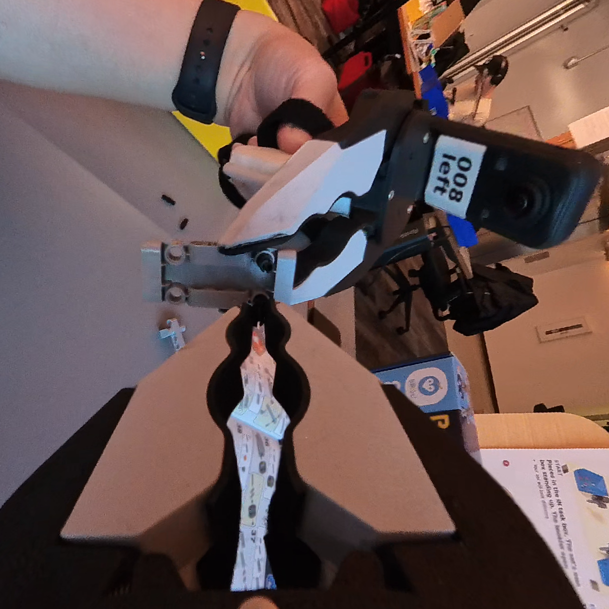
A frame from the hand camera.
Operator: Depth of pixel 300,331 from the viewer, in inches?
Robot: 4.6 inches
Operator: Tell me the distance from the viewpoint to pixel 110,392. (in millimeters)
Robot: 322 millimeters
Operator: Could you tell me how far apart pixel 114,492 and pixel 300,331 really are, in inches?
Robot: 2.6 inches
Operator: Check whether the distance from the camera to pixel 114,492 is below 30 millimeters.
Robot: no
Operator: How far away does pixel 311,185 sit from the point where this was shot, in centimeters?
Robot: 15.9 centimeters
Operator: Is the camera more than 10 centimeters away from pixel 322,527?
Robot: no
